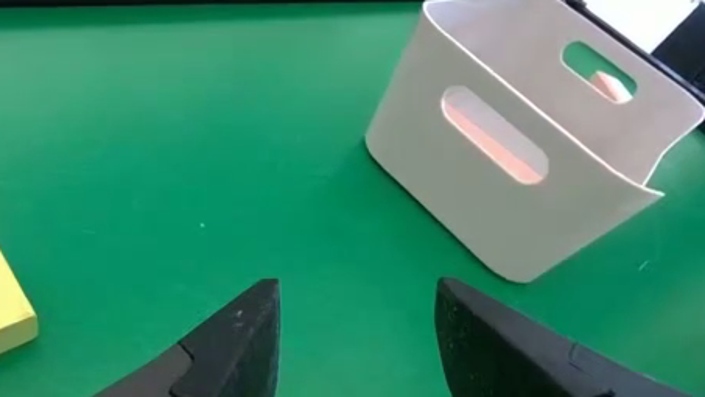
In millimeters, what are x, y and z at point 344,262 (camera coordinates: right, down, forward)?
(-4, 29, 229)

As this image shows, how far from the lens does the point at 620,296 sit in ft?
1.01

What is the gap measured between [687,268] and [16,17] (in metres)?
0.45

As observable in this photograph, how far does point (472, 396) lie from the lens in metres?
0.09

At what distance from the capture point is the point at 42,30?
0.25 meters

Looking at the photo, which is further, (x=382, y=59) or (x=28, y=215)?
(x=382, y=59)

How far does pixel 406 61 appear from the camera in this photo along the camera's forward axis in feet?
0.82

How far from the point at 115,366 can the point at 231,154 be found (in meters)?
0.12

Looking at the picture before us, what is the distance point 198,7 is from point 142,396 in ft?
1.04

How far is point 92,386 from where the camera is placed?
0.478 ft

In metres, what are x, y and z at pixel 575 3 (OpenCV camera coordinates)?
(0.299, -0.263, 0.719)

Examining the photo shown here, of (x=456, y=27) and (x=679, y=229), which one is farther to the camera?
(x=679, y=229)

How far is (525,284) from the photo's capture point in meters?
0.28

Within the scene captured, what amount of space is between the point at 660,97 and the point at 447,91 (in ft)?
0.65

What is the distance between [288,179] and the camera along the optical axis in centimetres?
25.0

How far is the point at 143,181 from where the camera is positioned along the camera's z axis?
21.0cm

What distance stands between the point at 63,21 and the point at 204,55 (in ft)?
0.25

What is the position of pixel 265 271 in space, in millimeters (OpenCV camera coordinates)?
(-36, 30, 206)

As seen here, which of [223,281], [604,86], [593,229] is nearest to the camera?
[223,281]

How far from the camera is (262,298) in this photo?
93 mm

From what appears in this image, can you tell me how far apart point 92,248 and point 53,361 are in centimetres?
4.7

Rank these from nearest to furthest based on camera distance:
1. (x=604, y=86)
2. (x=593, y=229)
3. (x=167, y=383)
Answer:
(x=167, y=383)
(x=593, y=229)
(x=604, y=86)
